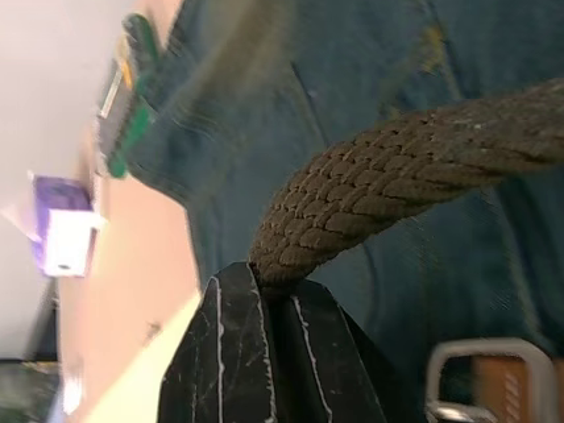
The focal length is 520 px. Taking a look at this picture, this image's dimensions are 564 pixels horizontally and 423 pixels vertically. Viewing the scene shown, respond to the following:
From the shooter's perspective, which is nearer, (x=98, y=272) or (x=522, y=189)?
(x=522, y=189)

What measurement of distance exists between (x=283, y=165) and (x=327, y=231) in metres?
0.225

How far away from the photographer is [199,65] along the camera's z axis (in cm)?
37.7

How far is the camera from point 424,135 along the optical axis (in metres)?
0.070

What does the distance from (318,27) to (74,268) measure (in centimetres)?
48.7

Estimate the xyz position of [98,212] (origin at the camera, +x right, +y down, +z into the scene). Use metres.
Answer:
(-0.218, 0.002, 0.601)

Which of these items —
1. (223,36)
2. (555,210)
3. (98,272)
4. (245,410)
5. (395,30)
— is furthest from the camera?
(98,272)

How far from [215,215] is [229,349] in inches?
11.72

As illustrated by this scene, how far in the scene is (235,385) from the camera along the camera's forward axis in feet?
0.195

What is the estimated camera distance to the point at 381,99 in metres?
0.234

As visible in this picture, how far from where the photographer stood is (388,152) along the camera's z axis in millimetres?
72

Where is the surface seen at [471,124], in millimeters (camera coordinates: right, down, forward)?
(23, -11, 68)

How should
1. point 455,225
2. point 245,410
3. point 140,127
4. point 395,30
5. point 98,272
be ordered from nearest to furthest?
point 245,410, point 455,225, point 395,30, point 140,127, point 98,272

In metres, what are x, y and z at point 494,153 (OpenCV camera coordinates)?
(0.025, -0.007, 0.065)

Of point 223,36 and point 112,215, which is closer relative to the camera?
point 223,36

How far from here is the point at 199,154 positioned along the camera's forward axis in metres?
0.378

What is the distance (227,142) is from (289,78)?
72 millimetres

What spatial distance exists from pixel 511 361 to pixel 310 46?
0.629 feet

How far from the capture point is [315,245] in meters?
0.077

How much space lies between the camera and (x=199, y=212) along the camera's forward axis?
379mm

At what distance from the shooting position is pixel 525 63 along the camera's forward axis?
18.1 centimetres

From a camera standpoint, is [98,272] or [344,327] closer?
[344,327]

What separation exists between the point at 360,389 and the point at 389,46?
197mm
